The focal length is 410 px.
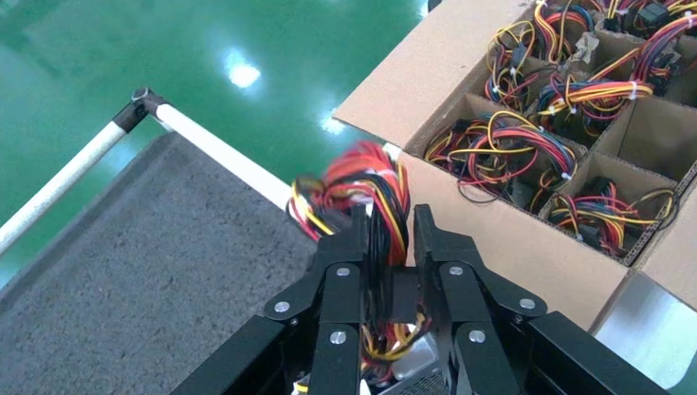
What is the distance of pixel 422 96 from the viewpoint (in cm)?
50.8

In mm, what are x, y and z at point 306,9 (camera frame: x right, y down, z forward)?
(-196, -898, 2020)

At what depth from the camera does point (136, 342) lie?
21.69 inches

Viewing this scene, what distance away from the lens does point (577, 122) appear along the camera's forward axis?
43.7 centimetres

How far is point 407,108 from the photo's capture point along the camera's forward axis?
19.91 inches

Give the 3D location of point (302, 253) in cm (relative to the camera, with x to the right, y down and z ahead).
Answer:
(-5.9, 7.1, 52.9)

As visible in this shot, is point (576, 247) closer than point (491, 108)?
Yes

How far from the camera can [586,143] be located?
447 mm

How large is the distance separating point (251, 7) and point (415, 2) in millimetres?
848

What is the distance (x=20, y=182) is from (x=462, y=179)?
7.982 feet

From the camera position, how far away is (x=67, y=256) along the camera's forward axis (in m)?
0.67

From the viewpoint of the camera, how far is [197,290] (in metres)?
0.56

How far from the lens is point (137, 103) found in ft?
2.26

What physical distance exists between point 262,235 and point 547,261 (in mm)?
359

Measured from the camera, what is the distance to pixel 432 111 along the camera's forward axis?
19.20 inches

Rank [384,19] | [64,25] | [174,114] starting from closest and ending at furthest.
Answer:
[174,114] → [384,19] → [64,25]

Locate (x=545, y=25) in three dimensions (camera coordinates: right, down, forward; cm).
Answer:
(24.7, -21.5, 51.2)

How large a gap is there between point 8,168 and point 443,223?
2536mm

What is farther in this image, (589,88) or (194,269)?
(194,269)

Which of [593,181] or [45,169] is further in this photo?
[45,169]

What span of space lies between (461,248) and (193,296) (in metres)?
0.50

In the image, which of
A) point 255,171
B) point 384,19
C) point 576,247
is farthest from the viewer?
point 384,19

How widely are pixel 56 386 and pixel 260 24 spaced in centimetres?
186.7
